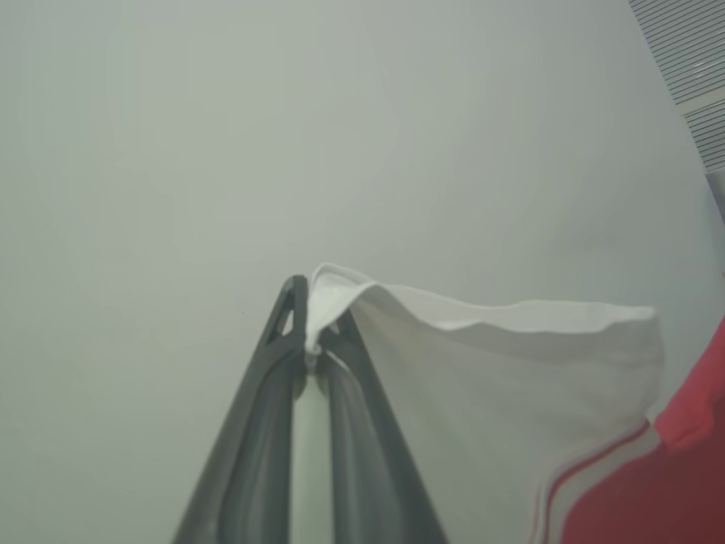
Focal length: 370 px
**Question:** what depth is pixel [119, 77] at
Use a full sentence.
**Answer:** Pixel [119, 77] sits 45.8 cm from the camera.

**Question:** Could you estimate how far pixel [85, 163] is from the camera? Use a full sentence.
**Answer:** Measured from the camera, pixel [85, 163] is 43.4 cm away.

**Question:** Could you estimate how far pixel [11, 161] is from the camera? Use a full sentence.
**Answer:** Judging by eye, pixel [11, 161] is 40.7 cm from the camera.

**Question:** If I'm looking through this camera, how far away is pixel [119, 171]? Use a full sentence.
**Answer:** In this image, the depth of pixel [119, 171] is roughly 44.9 cm.

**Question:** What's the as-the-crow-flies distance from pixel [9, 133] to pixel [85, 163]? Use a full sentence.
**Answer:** A string stretched from pixel [9, 133] to pixel [85, 163] would measure 10.1 cm.

